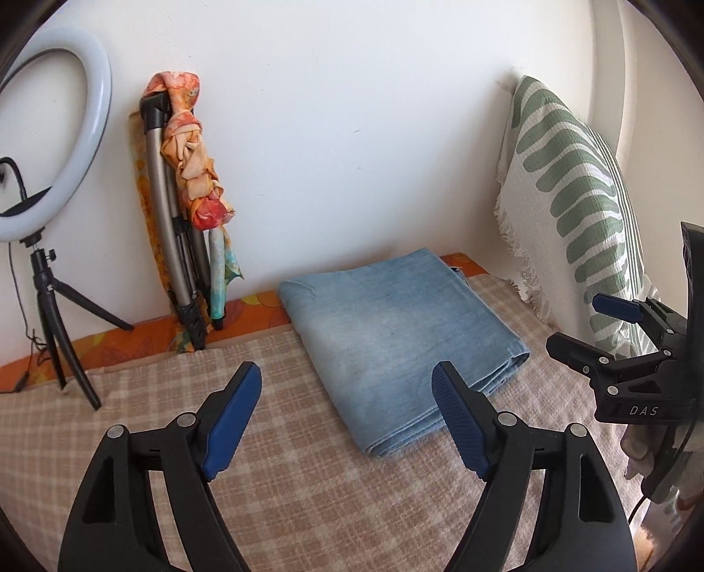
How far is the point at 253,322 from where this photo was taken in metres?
0.354

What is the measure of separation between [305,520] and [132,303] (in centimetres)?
35.4

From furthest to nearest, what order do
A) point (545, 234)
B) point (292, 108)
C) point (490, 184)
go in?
point (490, 184)
point (545, 234)
point (292, 108)

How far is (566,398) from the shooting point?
0.260 m

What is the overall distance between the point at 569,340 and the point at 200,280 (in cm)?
34.8

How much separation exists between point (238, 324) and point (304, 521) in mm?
262

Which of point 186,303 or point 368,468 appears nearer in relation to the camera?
point 368,468

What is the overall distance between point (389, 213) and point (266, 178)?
0.656 ft

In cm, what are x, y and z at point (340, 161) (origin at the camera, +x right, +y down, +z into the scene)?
(-1.0, -17.1, 33.0)

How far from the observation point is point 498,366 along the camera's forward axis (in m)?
0.260

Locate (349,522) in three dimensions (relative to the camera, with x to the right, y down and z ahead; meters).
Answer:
(0.002, 0.198, 0.169)

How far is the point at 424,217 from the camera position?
0.451 m

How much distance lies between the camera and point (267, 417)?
24.8 cm

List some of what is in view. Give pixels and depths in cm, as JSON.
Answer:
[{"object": "checked beige blanket", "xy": [286, 484], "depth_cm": 19.4}]

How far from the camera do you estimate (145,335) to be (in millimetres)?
310

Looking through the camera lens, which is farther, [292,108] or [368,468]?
[292,108]

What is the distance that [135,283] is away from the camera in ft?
0.949

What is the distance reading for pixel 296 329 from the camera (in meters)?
0.330
